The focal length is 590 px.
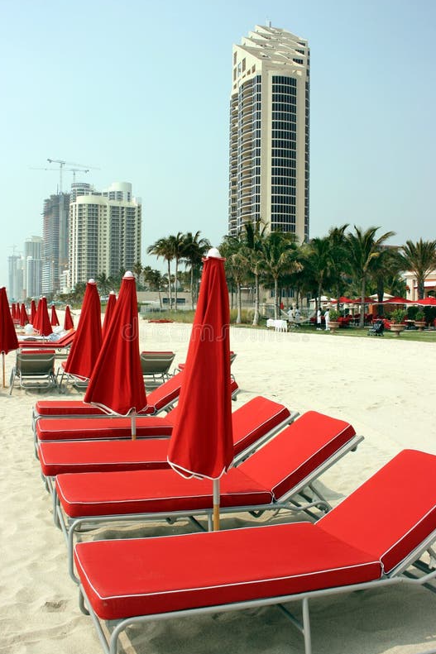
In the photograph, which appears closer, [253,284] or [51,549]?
[51,549]

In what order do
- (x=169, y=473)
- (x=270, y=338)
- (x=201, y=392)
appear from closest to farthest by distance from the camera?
1. (x=201, y=392)
2. (x=169, y=473)
3. (x=270, y=338)

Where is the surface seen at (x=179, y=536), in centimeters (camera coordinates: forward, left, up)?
(314, 20, -112)

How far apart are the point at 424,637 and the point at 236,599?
1124 millimetres

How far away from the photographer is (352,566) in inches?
112

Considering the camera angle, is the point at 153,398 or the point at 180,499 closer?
the point at 180,499

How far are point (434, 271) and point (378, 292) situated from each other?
26.6 ft

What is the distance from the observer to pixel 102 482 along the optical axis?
13.0ft

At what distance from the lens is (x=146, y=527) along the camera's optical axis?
4.40m

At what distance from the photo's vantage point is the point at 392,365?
14.4 meters

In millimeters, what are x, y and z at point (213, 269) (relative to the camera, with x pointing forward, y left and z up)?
(3344, 28, 329)

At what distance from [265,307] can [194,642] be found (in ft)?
136

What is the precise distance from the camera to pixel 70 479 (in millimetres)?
4004

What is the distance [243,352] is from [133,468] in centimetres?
1259

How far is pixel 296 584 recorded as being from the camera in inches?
106

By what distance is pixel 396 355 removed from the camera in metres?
17.3

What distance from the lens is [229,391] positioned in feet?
11.3

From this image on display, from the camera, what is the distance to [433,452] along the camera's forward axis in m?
6.37

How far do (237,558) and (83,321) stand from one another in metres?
5.52

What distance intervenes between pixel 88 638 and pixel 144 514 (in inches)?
31.5

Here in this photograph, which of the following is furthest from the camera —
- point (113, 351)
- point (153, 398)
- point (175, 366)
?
point (175, 366)

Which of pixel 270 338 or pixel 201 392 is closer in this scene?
pixel 201 392

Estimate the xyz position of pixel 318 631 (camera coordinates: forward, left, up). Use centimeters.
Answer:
(305, -52, -157)
